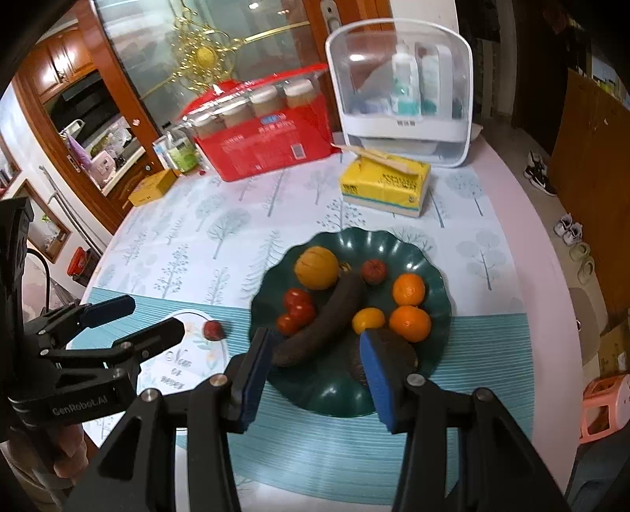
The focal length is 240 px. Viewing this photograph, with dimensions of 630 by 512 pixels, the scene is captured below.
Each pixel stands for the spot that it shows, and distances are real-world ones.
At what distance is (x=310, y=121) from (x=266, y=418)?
49.8 cm

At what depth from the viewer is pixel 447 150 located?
0.37 metres

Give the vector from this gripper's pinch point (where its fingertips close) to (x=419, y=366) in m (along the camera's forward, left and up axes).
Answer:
(0.085, -0.104, -0.061)

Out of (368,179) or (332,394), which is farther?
(368,179)

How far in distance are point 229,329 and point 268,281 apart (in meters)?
0.09

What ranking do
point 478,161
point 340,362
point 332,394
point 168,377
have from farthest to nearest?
point 478,161
point 168,377
point 340,362
point 332,394

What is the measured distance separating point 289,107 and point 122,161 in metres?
1.53

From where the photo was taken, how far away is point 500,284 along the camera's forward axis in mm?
255

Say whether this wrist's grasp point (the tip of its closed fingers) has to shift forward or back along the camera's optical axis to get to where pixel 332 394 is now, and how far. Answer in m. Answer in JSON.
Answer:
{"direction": "forward", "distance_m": 0.100}

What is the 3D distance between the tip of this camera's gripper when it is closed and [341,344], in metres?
0.15

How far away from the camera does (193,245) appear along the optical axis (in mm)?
437

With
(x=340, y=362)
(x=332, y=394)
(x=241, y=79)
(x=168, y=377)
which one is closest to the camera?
(x=332, y=394)

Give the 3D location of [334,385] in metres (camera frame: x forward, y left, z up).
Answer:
(0.239, -0.020, -0.123)

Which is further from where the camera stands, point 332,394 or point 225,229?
point 225,229

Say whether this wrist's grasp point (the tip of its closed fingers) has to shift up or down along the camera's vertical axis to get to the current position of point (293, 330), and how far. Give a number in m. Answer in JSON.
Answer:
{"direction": "down", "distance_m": 0.032}

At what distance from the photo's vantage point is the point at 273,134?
425mm

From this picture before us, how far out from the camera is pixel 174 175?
651 millimetres

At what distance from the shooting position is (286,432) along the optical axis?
8.89 inches

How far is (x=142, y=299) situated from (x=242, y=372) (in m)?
0.45

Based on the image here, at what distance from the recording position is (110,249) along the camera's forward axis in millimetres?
557

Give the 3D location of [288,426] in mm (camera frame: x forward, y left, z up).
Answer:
(229, 31, -175)

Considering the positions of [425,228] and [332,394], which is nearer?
[332,394]

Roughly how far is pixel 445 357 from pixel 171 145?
817 millimetres

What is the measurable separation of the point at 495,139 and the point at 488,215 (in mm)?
2260

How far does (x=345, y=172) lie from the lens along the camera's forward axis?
0.37 meters

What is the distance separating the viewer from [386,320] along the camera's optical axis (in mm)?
265

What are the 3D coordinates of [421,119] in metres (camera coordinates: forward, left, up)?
(0.319, -0.178, 0.254)
